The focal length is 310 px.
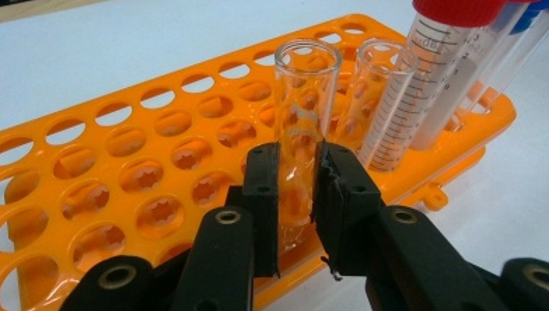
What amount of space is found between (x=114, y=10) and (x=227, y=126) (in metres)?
0.26

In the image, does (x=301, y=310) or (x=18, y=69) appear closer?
(x=301, y=310)

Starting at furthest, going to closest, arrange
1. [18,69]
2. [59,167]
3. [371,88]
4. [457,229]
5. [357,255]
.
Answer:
[18,69] → [457,229] → [59,167] → [371,88] → [357,255]

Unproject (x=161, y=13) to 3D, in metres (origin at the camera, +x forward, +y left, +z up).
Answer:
(0.312, 0.116, 0.147)

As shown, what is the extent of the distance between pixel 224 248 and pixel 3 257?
0.09 metres

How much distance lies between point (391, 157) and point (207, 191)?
0.08 meters

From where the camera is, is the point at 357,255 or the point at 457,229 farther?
the point at 457,229

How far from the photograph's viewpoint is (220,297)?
50 mm

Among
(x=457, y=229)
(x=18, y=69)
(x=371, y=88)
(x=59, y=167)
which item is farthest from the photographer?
(x=18, y=69)

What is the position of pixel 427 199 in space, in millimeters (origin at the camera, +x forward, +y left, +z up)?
(157, -79, -23)

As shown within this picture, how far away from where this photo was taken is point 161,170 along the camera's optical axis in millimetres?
130

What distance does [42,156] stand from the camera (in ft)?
0.43

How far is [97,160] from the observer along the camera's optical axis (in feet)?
0.43

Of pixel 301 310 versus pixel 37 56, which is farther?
pixel 37 56

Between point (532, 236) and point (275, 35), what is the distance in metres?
0.24

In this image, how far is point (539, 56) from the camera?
27.0 cm

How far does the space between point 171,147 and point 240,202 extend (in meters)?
0.07

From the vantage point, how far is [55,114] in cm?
14.6

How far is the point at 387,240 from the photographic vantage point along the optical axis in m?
0.07

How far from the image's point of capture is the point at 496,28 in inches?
3.65

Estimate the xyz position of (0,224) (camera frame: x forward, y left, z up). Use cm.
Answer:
(11.0, 10.2, -2.6)

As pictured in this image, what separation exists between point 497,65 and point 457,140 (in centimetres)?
3.5

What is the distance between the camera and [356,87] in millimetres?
111
